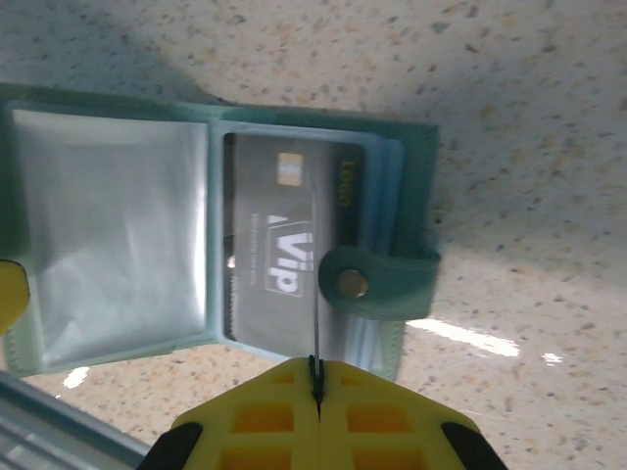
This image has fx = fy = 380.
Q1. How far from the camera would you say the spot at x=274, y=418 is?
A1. The spot at x=274, y=418 sits about 7.2 cm away.

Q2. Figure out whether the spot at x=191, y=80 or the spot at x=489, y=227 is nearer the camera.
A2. Pretty sure it's the spot at x=489, y=227.

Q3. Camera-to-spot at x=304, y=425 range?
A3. 6.3 cm from the camera.

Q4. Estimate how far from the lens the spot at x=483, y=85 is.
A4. The spot at x=483, y=85 sits about 11.7 cm away.

